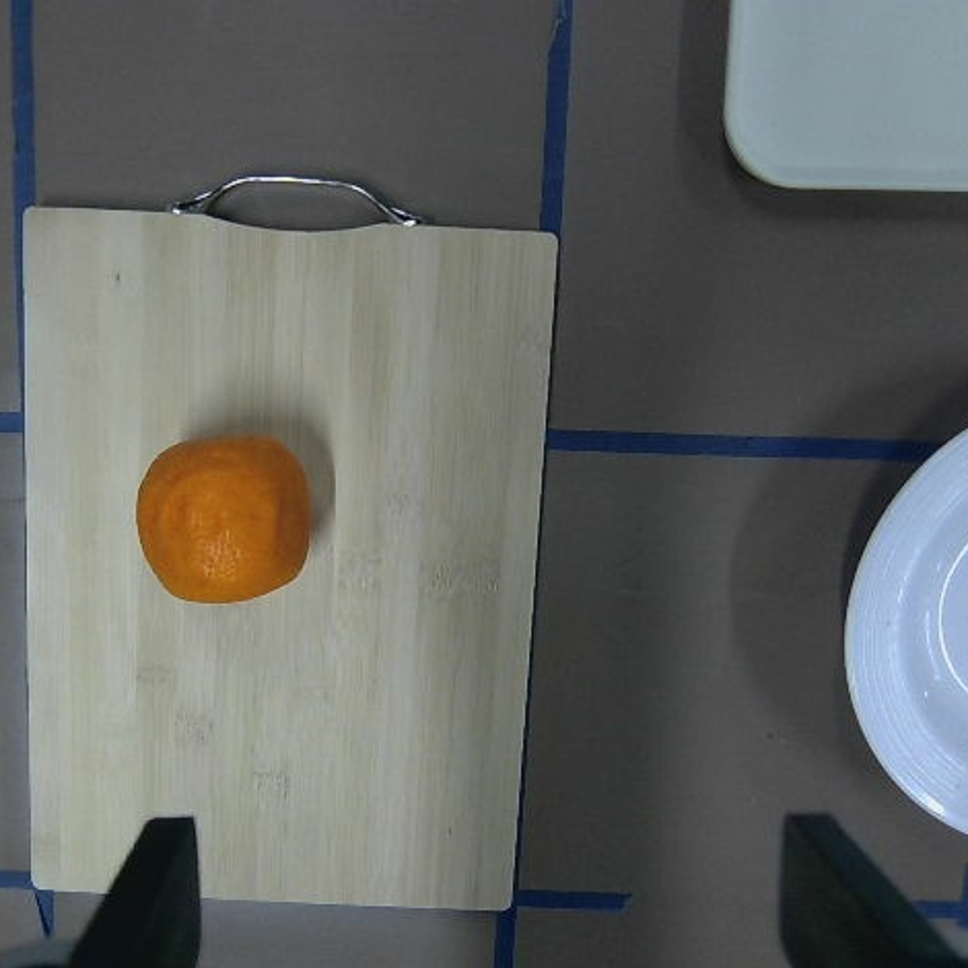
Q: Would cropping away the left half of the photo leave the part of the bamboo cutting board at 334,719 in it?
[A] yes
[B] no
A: B
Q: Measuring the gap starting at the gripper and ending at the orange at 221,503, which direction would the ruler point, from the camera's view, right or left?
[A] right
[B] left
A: B
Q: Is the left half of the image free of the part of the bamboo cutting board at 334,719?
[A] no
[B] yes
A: A
